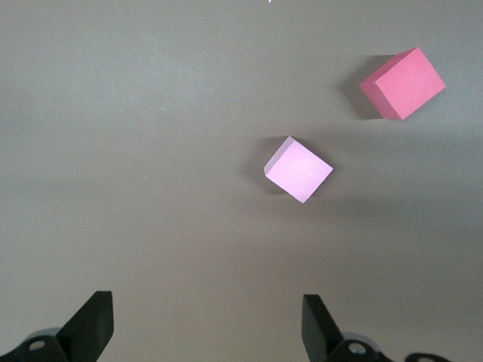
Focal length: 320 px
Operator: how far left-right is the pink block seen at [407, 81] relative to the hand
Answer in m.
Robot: Right 0.224 m.
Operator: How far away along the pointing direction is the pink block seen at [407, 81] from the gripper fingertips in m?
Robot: 0.234 m.
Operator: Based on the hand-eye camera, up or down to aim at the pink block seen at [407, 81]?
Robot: Up.
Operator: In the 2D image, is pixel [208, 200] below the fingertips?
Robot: No.
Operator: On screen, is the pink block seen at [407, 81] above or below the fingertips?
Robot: Above.
